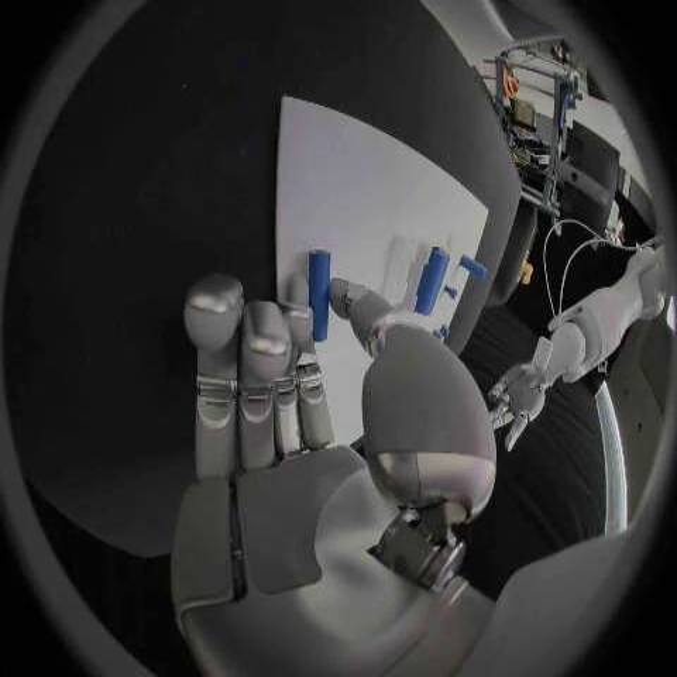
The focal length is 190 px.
[request] At which pixel can you see the board, and how far away, in mm?
[reply] <366, 182>, 116 millimetres
[request] checking depth order, the point at <361, 186> or the point at <216, 220> nearer the camera?
[reply] the point at <216, 220>
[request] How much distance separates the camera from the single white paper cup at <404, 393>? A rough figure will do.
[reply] not visible
[request] Pick the farther one: the peg at <320, 294> or the point at <222, 226>.
[reply] the peg at <320, 294>
